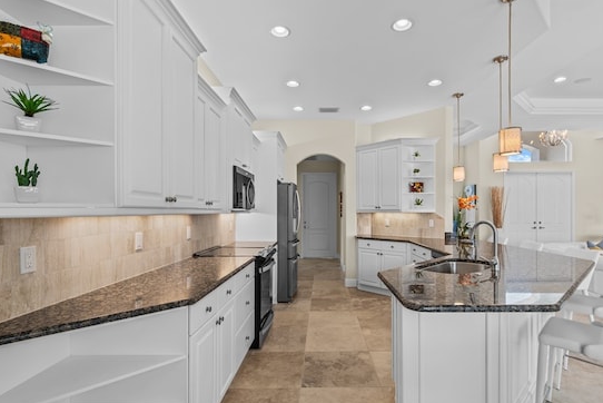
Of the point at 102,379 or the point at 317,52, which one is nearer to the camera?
the point at 102,379

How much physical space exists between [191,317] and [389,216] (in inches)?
176

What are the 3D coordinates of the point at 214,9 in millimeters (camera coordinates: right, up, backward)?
(-669, 1481, -2532)

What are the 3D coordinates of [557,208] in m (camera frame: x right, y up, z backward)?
(6.02, -0.17, -7.40)

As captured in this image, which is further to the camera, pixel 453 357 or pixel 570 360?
pixel 570 360

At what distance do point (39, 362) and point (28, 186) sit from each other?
810 mm

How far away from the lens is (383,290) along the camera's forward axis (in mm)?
5152

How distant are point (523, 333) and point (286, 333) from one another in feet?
7.67

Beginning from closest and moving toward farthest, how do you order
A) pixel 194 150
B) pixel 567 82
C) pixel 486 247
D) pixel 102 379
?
1. pixel 102 379
2. pixel 194 150
3. pixel 486 247
4. pixel 567 82

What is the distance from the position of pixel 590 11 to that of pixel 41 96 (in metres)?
3.81

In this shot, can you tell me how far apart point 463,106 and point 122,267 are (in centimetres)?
493

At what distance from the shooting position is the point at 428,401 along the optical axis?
168 centimetres

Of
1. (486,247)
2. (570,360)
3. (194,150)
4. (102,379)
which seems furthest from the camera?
(486,247)

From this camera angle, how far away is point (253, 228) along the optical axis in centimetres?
463

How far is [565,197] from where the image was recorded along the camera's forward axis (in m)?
7.38

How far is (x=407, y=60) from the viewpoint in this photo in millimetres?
3361

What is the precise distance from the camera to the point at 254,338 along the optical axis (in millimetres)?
3164

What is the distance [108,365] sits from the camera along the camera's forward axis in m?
1.62

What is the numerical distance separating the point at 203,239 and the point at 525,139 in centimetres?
789

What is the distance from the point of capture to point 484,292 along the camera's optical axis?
1.67 m

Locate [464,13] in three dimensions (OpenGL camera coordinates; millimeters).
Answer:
(1274, 1462, -2483)

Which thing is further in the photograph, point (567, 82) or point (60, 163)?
point (567, 82)

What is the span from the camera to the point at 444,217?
200 inches
